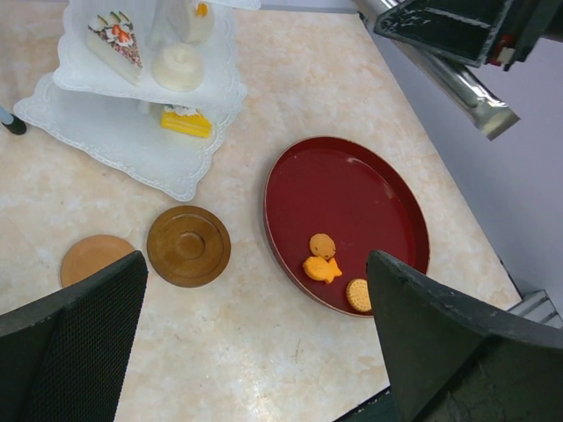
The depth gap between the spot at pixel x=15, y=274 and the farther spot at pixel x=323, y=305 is 154 mm.
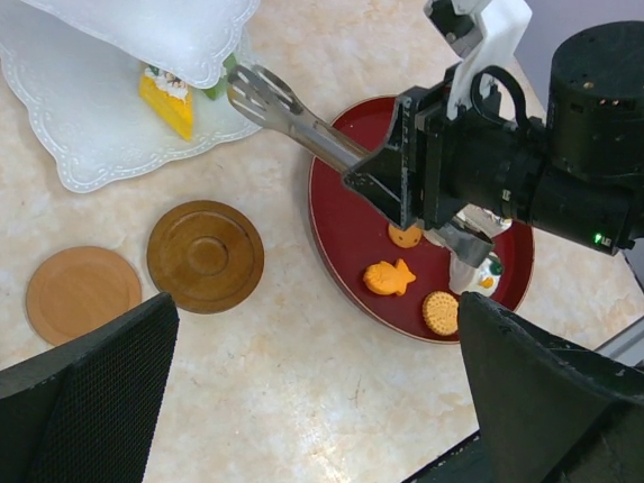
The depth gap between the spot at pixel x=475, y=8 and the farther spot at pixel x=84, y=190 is 174 mm.
